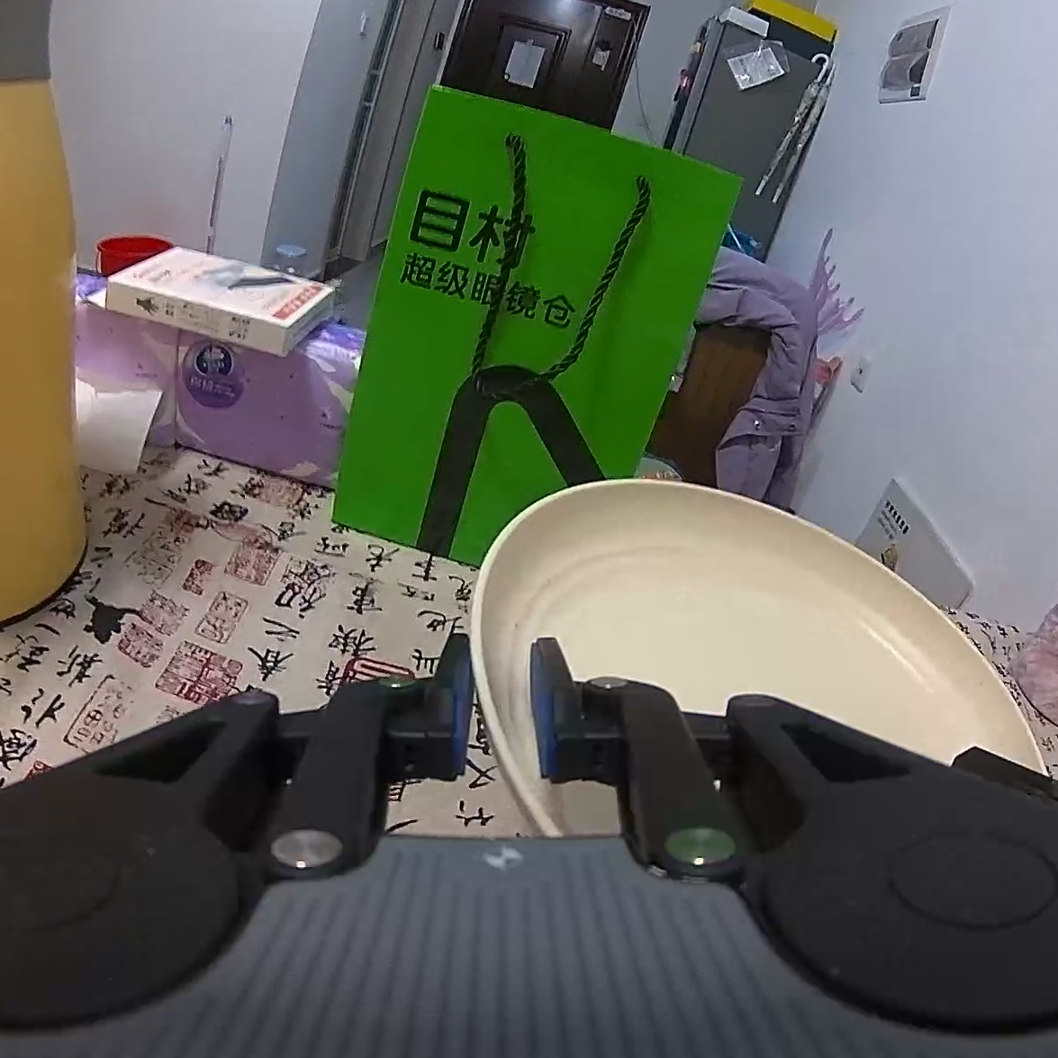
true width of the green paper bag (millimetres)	175
